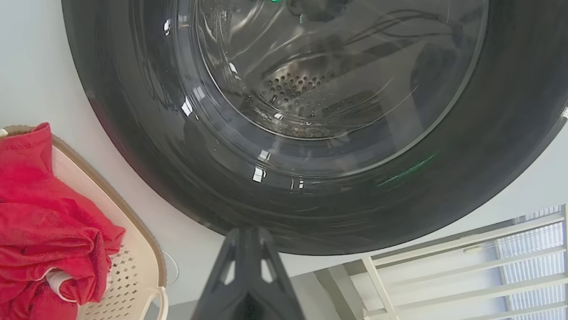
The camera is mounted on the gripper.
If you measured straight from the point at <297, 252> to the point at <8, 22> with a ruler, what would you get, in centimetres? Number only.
44.5
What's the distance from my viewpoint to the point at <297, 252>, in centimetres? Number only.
45.8
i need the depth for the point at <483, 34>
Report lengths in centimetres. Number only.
35.1
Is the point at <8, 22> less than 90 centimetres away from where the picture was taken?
Yep.
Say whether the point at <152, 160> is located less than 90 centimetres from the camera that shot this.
Yep.
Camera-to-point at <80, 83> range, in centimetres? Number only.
37.2
